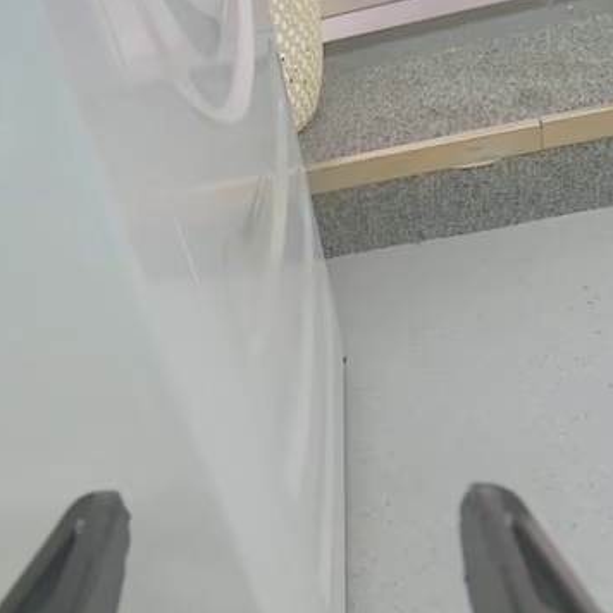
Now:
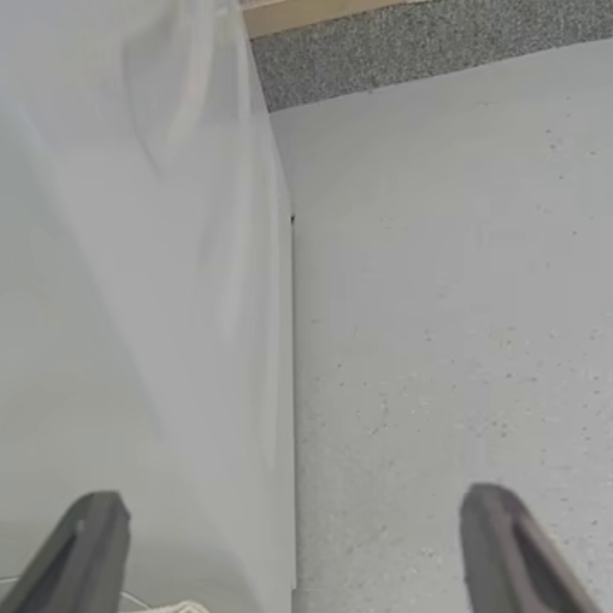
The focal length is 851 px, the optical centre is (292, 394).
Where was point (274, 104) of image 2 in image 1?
[329, 252]
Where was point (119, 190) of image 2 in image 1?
[220, 367]
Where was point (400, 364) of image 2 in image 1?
[446, 505]
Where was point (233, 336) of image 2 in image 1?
[299, 483]
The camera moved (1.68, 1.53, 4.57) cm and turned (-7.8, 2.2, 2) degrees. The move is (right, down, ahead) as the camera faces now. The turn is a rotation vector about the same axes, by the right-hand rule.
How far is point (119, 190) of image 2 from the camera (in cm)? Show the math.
In image 1: (220, 367)
Lens distortion: small
Without the rotation = (220, 367) rotated by (7.8, -2.2, -2) degrees = (183, 253)
Shift in x = 183 - 119 = 64 px
Pixels from centre = 183 - 292 = -109 px
Depth = (focal length * move right - pixels from centre * move ahead) / shift = (851 * 1.68 - (-109) * 4.57) / 64 = (1429.68 - (-498.13)) / 64 = 1927.81 / 64 = 30.1 cm
